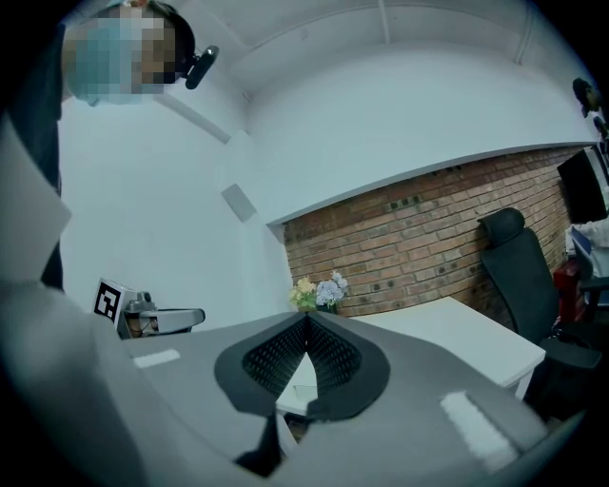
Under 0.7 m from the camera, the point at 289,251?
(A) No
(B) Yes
(A) No
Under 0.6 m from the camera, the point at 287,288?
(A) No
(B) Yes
(A) No
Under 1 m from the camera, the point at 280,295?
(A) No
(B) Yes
(B) Yes
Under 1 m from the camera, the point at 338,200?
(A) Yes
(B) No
(A) Yes
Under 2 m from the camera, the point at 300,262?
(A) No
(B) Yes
(B) Yes
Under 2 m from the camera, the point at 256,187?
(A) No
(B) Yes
(B) Yes
